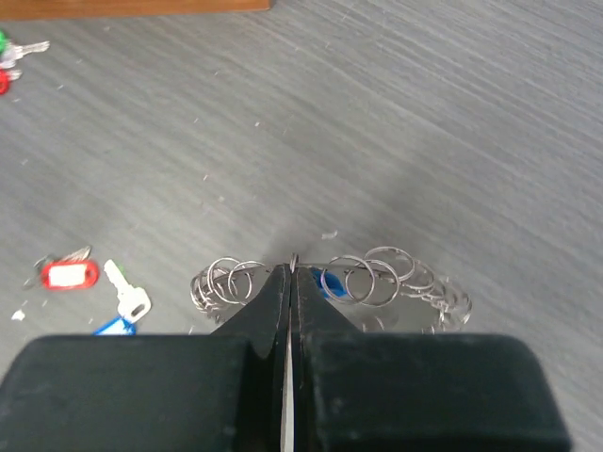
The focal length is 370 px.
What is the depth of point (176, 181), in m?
0.296
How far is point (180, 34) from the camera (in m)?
0.297
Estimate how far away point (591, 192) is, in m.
0.253
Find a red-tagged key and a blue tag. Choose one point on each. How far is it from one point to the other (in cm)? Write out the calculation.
Red-tagged key: pixel (59, 275), depth ≈ 30.5 cm
Blue tag: pixel (118, 327), depth ≈ 29.8 cm
Offset across the image ≈ 6.7 cm
Depth offset = 30.5 - 29.8 = 0.7 cm
Total distance = sqrt(offset across the image^2 + depth offset^2) = sqrt(6.7^2 + 0.7^2) = 6.7 cm
